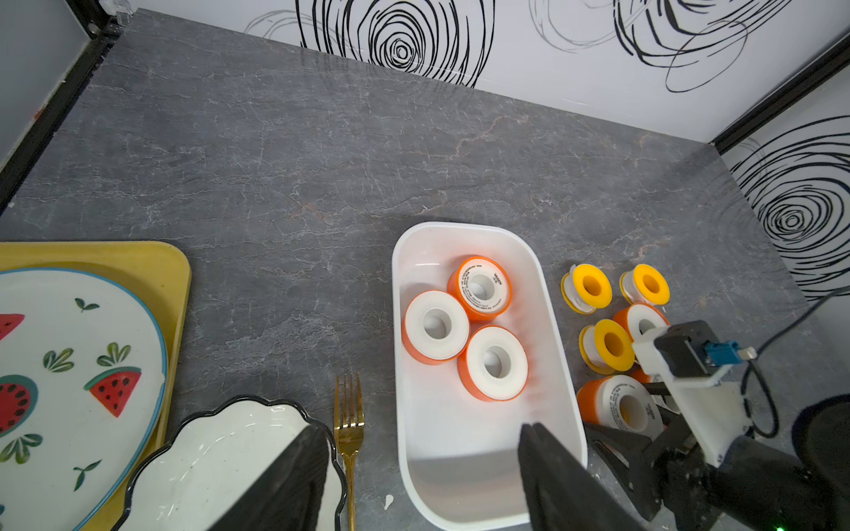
Along the direction of approach, how far does the labelled roll at pixel (494, 360) lie ahead of the tips? Answer in a sentence. The labelled roll at pixel (494, 360) lies ahead of the gripper tips, along the gripper axis, by 18.2 cm.
How big is the gap between the gripper tips and the gold fork? Answer in a sentence. Measured from the fingertips, the gold fork is 20.7 cm away.
How much left-right adjustment before the fingers are lined up with the labelled roll at pixel (494, 360)? Answer in a sentence. The horizontal offset in the image from the tool tip to the labelled roll at pixel (494, 360) is 7.8 cm to the right.
